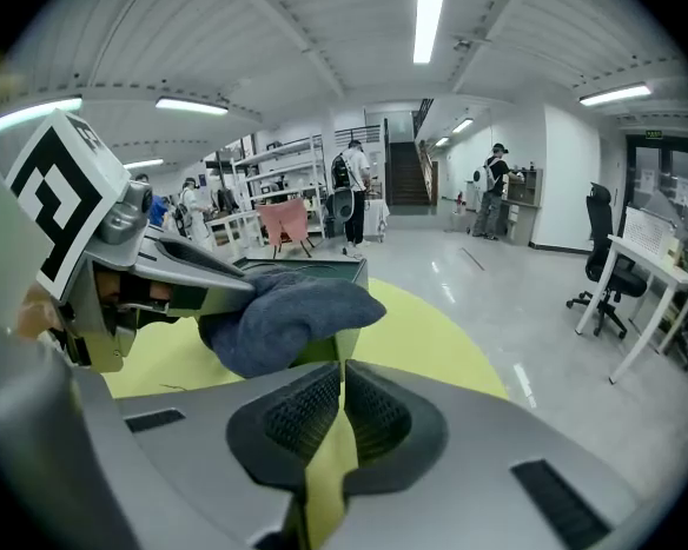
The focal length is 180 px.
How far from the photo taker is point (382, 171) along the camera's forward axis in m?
4.771

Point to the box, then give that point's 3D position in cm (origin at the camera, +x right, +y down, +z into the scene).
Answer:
(345, 270), at (0.3, -0.6, 24.8)

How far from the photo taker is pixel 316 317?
12.7 centimetres

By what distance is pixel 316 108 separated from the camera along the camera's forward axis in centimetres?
281.0

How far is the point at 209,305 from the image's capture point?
0.117 meters

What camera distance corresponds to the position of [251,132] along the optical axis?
131.03 inches

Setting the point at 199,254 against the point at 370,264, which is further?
the point at 370,264

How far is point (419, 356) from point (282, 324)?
16.7 centimetres

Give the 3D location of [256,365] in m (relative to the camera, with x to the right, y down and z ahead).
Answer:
(-0.070, 0.073, 0.126)

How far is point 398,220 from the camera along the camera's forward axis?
11.893 feet

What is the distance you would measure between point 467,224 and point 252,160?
4603 millimetres

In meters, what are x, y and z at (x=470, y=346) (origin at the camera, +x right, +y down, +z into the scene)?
(0.165, 0.093, 0.196)

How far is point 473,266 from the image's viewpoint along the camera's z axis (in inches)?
73.35

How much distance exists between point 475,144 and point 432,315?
575.6cm

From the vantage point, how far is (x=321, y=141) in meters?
3.066

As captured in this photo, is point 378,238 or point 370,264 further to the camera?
point 378,238

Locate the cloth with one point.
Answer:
(284, 311)

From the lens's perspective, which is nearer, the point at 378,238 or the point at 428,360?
the point at 428,360

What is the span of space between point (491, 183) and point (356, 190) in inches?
97.96

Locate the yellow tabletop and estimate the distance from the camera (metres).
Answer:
(432, 336), 0.223 metres
